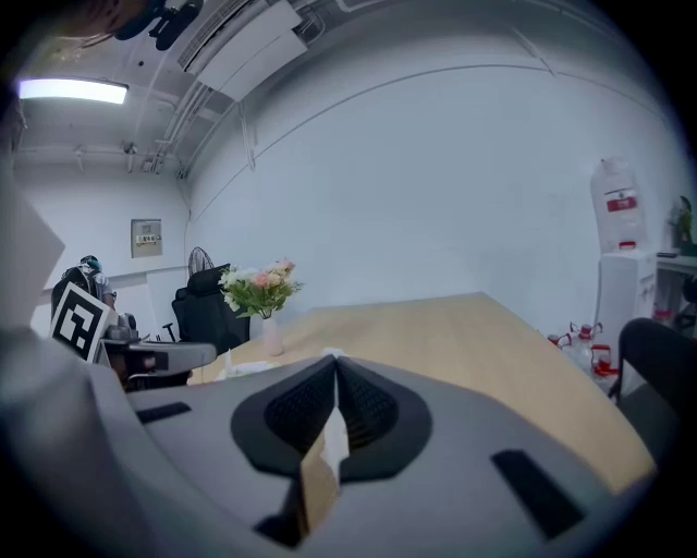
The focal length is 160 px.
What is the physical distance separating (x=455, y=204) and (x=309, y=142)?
101.6 centimetres

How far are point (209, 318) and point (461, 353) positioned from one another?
1.206 m

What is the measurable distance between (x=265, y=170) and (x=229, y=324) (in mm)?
1203

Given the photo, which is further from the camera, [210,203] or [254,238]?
[210,203]

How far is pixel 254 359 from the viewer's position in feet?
1.556

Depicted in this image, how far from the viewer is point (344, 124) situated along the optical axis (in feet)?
2.712

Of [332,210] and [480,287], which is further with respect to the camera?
[332,210]

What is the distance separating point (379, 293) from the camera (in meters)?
0.883

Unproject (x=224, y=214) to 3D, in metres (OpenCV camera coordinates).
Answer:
(-1.225, -0.672, 1.447)

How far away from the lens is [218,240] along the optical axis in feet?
5.060

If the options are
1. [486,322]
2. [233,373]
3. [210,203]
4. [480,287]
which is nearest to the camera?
[233,373]

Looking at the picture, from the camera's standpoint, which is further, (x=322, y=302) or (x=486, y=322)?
(x=322, y=302)

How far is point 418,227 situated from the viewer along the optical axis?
29.54 inches

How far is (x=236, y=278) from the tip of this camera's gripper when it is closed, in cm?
42.0

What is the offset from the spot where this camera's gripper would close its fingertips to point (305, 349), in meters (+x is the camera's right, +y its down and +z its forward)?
(-0.111, 0.178, 0.396)

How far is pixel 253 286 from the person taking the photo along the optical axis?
1.427 feet

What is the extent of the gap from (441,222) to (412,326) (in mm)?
529

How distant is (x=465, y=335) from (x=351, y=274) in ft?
2.166

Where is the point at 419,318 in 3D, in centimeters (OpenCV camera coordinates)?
(28.6, 14.9, 55.9)

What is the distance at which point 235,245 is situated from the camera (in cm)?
139.4

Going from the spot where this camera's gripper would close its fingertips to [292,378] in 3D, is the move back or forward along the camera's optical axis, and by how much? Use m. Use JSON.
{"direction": "back", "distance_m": 0.032}

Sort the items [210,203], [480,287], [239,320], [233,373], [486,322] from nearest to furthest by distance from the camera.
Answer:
1. [233,373]
2. [486,322]
3. [480,287]
4. [239,320]
5. [210,203]

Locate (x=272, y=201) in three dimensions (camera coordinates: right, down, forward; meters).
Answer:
(-0.524, -0.587, 1.130)

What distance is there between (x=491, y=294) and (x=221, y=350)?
149.4 cm

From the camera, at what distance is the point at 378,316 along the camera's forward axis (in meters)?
0.681

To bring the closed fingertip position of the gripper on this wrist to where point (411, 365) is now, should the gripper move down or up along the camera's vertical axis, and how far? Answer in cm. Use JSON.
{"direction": "down", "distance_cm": 14.0}

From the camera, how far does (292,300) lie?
116.0cm
